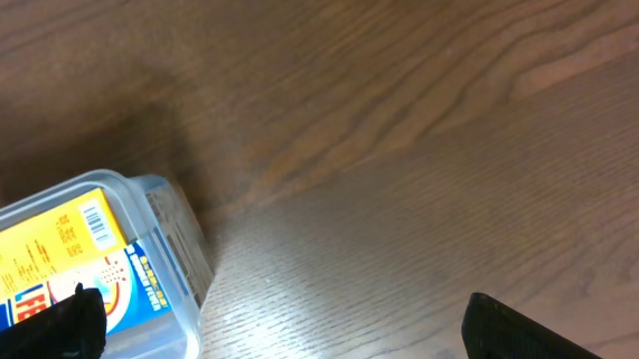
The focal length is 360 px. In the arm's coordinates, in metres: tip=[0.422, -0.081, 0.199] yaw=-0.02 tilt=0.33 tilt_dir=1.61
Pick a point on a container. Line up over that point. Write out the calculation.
Container: at (153, 350)
Where the gripper would land: (289, 204)
Offset right in the image: about -0.095 m
Offset up in the image: about -0.098 m
Image right, in the arm's axes = (cos(yaw), sin(yaw)) = (cos(-0.02), sin(-0.02)) = (1.000, -0.020)
Image up, in the arm's axes = (-sin(yaw), cos(yaw)) = (0.020, 1.000)
Move = offset right * image right + offset up * image up = -0.095 * (1.000, -0.020) + (-0.098) * (0.020, 1.000) = (-0.097, -0.096) m
Target = tip + move = (0.422, -0.081) + (-0.097, -0.096) = (0.325, -0.177) m
Distance to move = sqrt((-0.097)^2 + (-0.096)^2) = 0.136 m
Already lined up (within 0.02 m)? 0.136 >= 0.02, so no
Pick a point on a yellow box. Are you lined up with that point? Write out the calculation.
Yellow box: at (71, 235)
Where the gripper would land: (289, 204)
Offset right in the image: about -0.131 m
Offset up in the image: about -0.008 m
Image right, in the arm's axes = (cos(yaw), sin(yaw)) = (cos(-0.02), sin(-0.02)) = (1.000, -0.020)
Image up, in the arm's axes = (-sin(yaw), cos(yaw)) = (0.020, 1.000)
Move = offset right * image right + offset up * image up = -0.131 * (1.000, -0.020) + (-0.008) * (0.020, 1.000) = (-0.131, -0.005) m
Target = tip + move = (0.422, -0.081) + (-0.131, -0.005) = (0.291, -0.086) m
Distance to move = sqrt((-0.131)^2 + (-0.005)^2) = 0.131 m
Lined up (within 0.02 m)? 0.131 >= 0.02, so no
